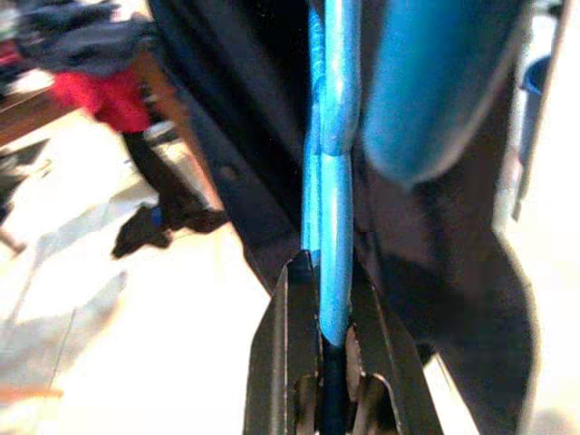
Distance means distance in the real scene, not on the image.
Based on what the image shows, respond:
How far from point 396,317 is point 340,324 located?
1.2cm

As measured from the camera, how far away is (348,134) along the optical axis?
71mm

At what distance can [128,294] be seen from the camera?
1.17 m

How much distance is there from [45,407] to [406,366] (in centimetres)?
125.9

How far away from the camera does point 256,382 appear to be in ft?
0.21

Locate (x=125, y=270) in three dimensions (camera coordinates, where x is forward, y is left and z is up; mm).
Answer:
(1259, 565, -201)

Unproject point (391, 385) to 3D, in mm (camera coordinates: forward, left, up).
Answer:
(63, -18, -30)

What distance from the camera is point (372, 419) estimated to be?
66mm

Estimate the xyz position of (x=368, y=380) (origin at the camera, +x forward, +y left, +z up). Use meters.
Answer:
(0.065, -0.014, -0.030)

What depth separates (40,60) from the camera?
0.81 m

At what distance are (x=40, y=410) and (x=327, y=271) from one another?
1266 millimetres

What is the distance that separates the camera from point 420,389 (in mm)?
65

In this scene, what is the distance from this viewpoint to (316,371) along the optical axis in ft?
0.21

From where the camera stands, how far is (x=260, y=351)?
0.07m

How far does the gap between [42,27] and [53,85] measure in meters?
0.12

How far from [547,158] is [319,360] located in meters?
0.94

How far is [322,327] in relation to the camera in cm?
7.3
